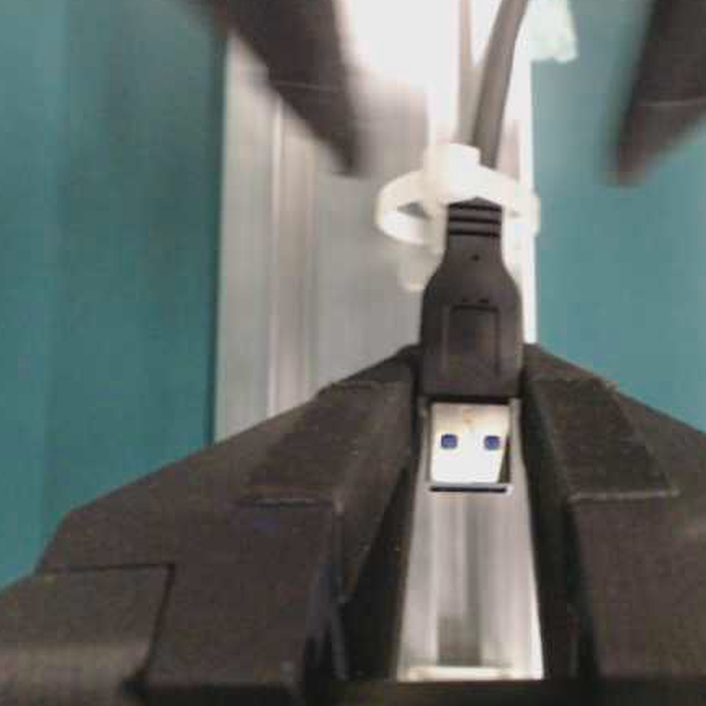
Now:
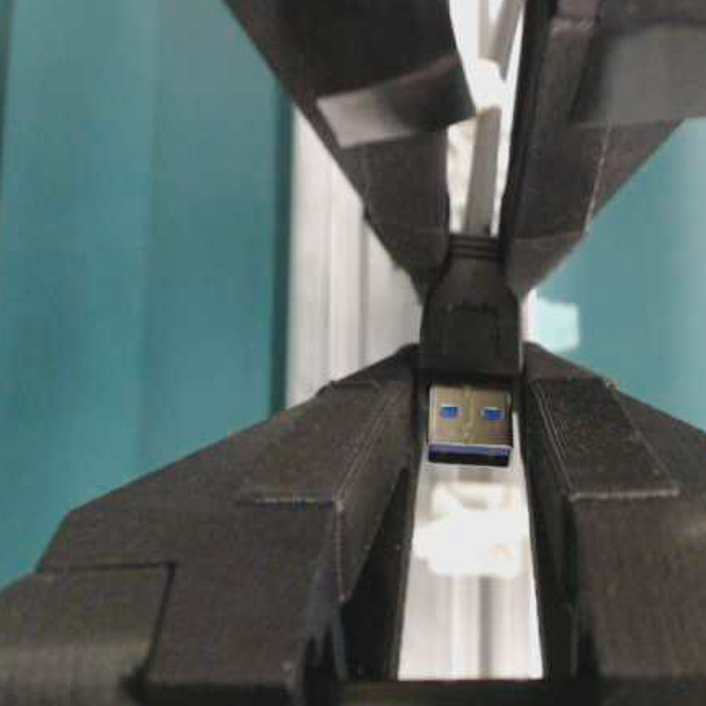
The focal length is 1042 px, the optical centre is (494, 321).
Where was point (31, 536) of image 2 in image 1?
out of view
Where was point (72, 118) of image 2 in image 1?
out of view
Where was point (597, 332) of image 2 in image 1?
hidden
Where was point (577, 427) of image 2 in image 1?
on the gripper
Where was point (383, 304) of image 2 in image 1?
hidden
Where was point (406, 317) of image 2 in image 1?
hidden
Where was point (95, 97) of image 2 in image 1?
out of view
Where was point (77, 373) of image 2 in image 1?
out of view
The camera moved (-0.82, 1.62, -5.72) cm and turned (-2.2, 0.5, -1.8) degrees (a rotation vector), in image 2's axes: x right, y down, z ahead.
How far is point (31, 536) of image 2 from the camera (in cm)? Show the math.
In image 1: out of view, so can't triangulate
Depth ≈ 26.9 cm
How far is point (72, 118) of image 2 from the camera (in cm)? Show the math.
In image 1: out of view, so can't triangulate
Depth ≈ 28.7 cm
